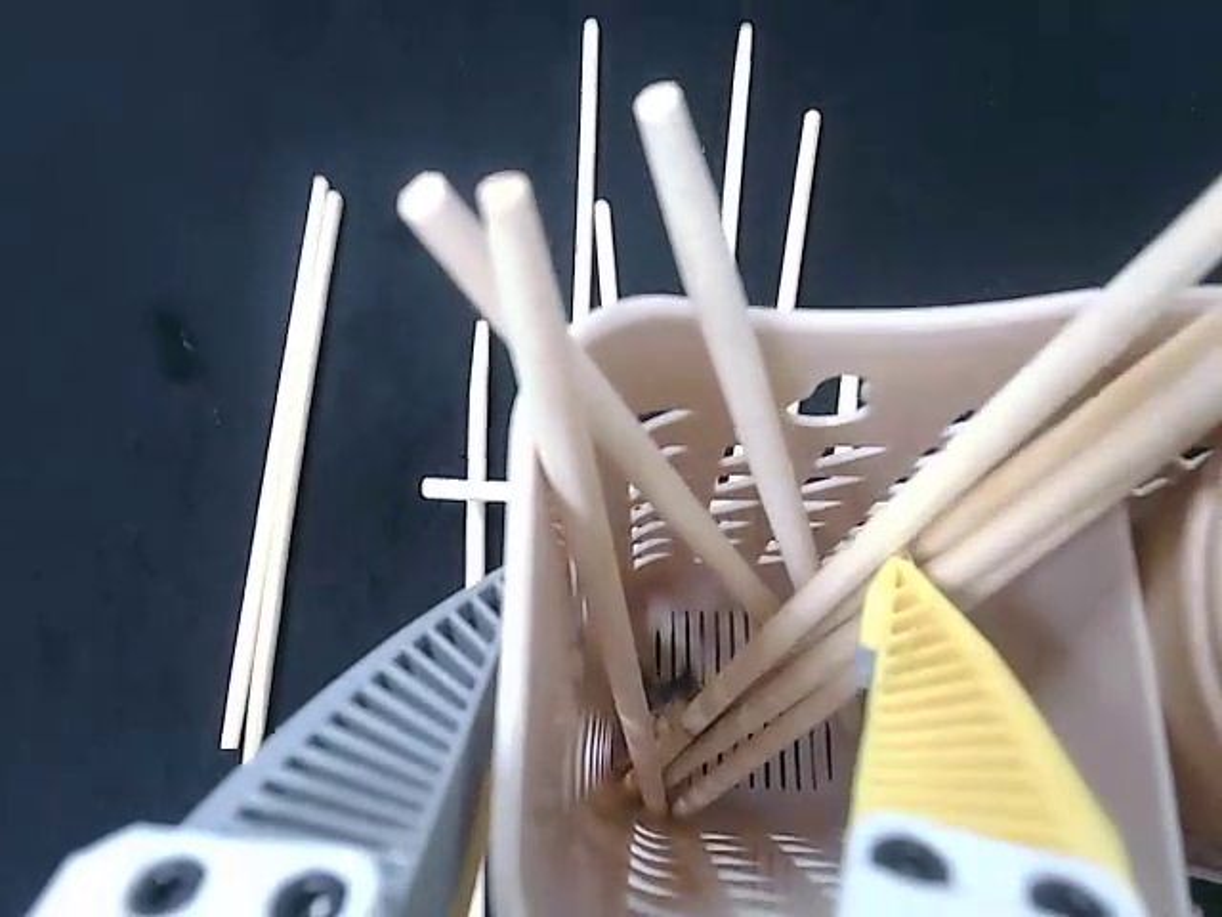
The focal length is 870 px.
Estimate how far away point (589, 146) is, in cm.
27.0
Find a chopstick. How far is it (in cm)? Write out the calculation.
Position in the image: (298, 362)
Endpoints: (242, 755), (325, 197)
Size in pixels = sqrt((325 - 242)**2 + (755 - 197)**2) = 564 px
Real size ~ 16.6 cm
Distance = focal length * real size / size in pixels = 870 * 16.6 / 564 = 25.6 cm
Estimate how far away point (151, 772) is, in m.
0.234
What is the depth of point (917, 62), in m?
0.269
